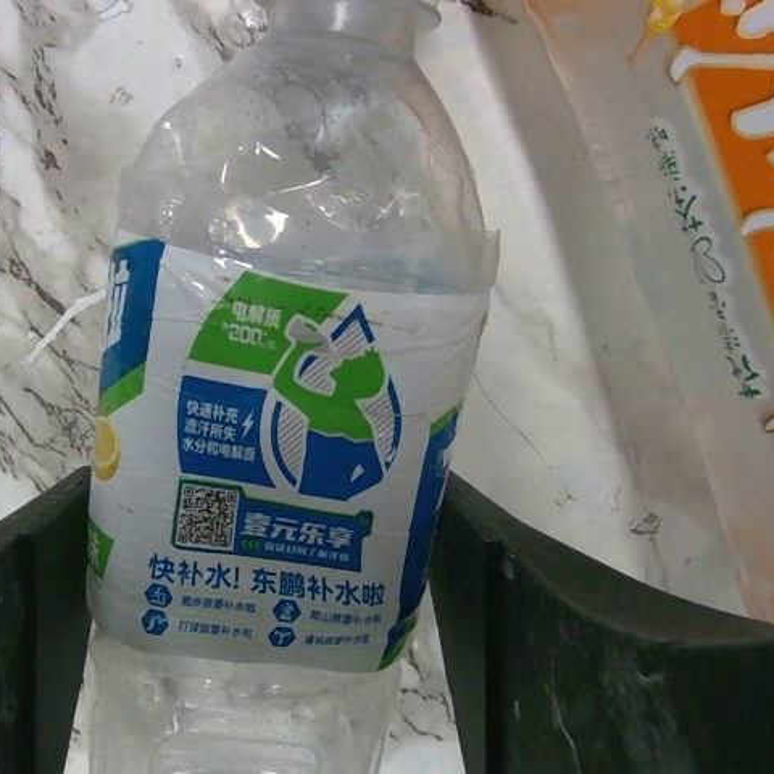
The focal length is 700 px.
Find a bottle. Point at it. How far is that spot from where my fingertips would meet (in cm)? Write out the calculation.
Where the fingertips would meet: pixel (261, 478), depth ≈ 14.9 cm
Bottle: pixel (305, 270), depth ≈ 10.1 cm
Ahead = object depth − fingertip depth = 10.1 − 14.9 = -4.8 cm
Right of the fingertips ≈ 0.8 cm
Down from the fingertips ≈ -3.6 cm
Distance = √(ahead² + right² + down²) = √((-4.8)² + 0.8² + (-3.6)²) = 6.1 cm
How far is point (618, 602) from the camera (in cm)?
7.6
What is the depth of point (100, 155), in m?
0.157
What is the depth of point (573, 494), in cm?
18.4
